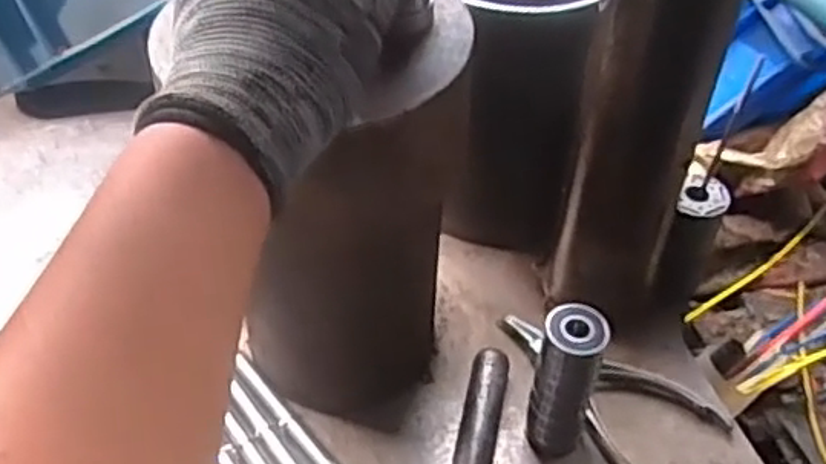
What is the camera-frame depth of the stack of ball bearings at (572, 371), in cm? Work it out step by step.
Edges: (581, 303), (549, 458)
True span across the line of sight ~ 8.4 cm
Span in the image = sqrt((581 - 549)**2 + (458 - 303)**2) = 158 px
Focal length ~ 910 px
Depth = focal length * true span / span in the image = 910 * 8.4 / 158 = 48.4 cm
